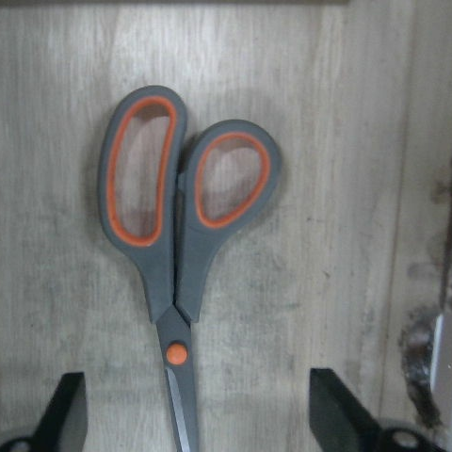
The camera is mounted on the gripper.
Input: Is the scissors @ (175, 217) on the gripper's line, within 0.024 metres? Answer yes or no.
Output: no
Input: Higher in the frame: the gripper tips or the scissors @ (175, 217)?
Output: the scissors @ (175, 217)
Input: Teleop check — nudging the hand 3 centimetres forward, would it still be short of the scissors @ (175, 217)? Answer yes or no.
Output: yes
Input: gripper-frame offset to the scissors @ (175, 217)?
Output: left by 0.006 metres / up by 0.058 metres / forward by 0.052 metres
